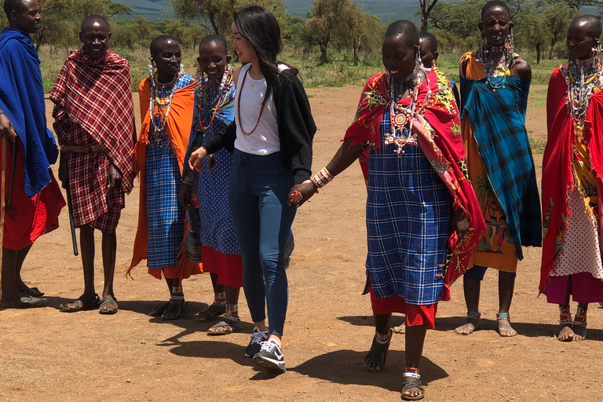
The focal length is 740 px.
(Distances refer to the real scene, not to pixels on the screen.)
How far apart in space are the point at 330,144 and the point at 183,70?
26.0ft

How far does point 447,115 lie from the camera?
13.1 ft

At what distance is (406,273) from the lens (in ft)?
13.1

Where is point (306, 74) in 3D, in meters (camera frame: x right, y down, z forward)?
(0.18, -4.47, 26.16)

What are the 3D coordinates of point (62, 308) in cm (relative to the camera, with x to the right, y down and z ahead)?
(-189, 85, 582)

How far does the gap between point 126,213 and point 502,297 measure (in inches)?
215

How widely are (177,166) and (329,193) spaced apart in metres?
4.81

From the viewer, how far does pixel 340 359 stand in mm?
4688

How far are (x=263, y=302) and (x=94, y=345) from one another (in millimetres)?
1263

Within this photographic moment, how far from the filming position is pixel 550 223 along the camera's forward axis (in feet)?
16.8

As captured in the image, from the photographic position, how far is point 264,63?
13.9 feet

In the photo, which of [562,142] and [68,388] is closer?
[68,388]

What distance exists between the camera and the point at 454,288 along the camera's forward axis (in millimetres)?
6555

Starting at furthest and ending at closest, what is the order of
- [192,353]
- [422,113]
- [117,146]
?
1. [117,146]
2. [192,353]
3. [422,113]

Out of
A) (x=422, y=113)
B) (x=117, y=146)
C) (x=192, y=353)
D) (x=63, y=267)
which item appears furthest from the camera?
(x=63, y=267)

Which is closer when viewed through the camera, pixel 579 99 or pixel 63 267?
pixel 579 99

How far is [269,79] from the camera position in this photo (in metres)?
4.25

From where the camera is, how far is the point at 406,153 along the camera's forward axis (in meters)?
3.94

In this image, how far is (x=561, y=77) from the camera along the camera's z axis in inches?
201

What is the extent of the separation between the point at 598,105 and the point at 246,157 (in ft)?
7.93

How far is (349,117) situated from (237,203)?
12.6 m

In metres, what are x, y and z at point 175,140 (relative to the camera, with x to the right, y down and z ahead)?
(-0.95, -0.45, 5.55)

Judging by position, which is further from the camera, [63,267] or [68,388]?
[63,267]
